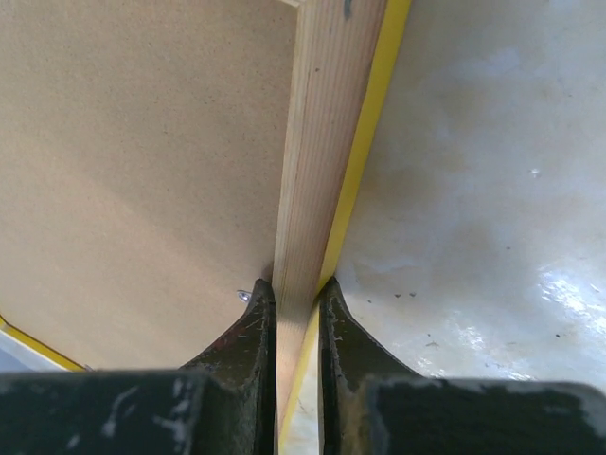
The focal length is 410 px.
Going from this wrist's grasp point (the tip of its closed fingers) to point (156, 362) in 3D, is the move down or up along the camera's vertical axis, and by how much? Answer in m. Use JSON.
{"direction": "down", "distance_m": 0.079}

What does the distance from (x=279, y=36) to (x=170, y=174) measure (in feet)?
0.232

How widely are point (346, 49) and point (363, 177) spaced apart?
0.038m

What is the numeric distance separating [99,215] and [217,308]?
0.225 feet

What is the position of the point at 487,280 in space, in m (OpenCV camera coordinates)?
(0.053, 0.015, 0.117)

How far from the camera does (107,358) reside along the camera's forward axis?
0.364 m

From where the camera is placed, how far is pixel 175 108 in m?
0.123

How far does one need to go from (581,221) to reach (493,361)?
0.067 m

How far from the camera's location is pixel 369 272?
13.8 centimetres

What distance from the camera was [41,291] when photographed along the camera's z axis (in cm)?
31.0

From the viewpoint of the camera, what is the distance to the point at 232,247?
159 millimetres

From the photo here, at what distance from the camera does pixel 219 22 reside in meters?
0.098

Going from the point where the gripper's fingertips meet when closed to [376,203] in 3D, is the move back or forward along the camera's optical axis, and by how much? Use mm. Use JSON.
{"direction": "back", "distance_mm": 32}

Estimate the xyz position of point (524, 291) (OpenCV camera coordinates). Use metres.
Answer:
(0.062, 0.018, 0.113)

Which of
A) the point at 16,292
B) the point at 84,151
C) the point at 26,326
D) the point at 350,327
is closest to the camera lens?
the point at 350,327

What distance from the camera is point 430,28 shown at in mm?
81

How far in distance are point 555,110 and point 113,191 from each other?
0.157 m

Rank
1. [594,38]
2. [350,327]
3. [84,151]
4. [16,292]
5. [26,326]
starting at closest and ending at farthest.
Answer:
[594,38]
[350,327]
[84,151]
[16,292]
[26,326]

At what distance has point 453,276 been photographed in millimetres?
122

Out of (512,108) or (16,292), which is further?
(16,292)

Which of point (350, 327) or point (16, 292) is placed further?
point (16, 292)

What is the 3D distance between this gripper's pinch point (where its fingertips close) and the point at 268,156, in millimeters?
52

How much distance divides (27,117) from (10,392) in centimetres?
16.3

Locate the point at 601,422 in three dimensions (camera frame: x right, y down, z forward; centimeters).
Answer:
(2.3, 1.5, 3.1)

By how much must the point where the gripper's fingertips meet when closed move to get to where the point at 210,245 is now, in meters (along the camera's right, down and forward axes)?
(-0.037, -0.014, 0.016)

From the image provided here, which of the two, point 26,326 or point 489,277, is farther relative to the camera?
point 26,326

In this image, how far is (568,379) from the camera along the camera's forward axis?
12.8cm
